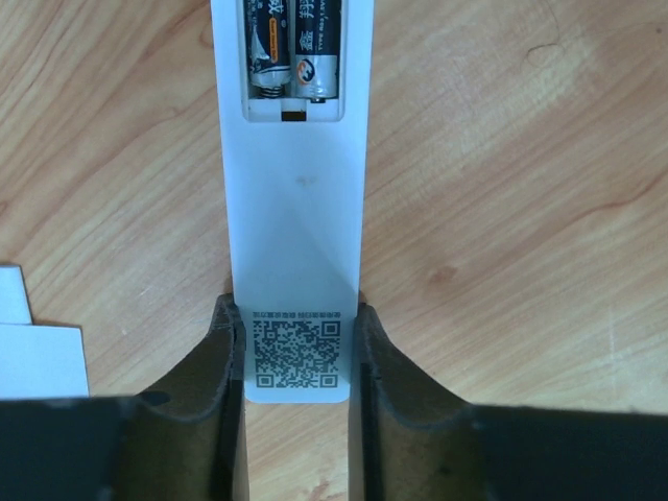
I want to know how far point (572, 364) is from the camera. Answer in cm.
It's about 16.3 cm away.

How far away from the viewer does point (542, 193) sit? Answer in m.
I'd say 0.137 m.

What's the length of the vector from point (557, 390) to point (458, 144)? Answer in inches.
Somewhere around 4.0 in.

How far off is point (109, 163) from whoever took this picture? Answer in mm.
I'd estimate 129 mm.

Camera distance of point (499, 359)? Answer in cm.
Point (499, 359) sits about 16.1 cm away.

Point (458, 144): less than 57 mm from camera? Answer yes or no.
No

